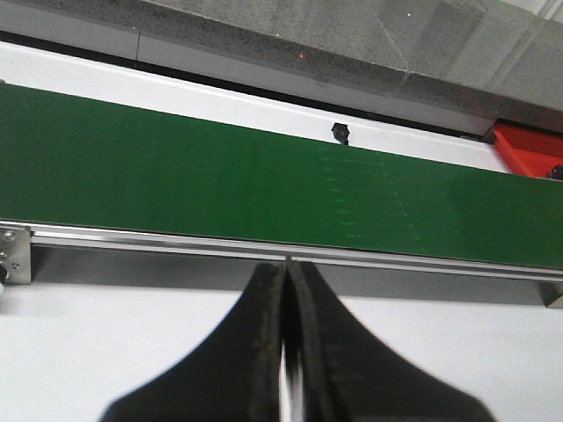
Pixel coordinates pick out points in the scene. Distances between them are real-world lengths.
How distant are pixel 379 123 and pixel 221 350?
25.96 inches

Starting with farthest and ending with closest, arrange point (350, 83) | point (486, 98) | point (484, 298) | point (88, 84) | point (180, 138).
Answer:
point (486, 98) > point (350, 83) > point (88, 84) > point (484, 298) > point (180, 138)

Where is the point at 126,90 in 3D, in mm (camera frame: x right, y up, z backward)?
(-195, 126, -542)

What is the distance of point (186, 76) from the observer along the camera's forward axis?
0.605 metres

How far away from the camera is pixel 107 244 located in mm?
318

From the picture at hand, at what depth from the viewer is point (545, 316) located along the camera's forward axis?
501 millimetres

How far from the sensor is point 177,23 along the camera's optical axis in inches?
21.24

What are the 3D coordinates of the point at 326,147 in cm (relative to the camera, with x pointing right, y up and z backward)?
(4.9, 4.8, -47.2)

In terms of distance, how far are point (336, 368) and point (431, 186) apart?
0.442 m

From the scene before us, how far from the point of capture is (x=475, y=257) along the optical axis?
1.376ft

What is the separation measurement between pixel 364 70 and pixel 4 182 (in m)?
0.476

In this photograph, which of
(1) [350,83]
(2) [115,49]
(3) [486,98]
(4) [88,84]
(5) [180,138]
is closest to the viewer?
(5) [180,138]

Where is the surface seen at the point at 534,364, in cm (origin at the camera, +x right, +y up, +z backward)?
(25.8, -17.7, -44.5)

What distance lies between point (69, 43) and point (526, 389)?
0.649 m

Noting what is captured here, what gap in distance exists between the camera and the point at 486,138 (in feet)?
2.507

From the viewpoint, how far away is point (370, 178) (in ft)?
1.501

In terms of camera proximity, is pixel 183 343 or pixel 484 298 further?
pixel 484 298

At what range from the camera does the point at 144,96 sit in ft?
1.791

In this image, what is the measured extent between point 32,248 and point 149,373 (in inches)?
4.87

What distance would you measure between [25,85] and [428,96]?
0.547 metres

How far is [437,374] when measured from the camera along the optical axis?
1.319 ft

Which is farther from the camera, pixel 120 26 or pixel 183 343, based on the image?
pixel 120 26

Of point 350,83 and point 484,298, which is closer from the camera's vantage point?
point 484,298
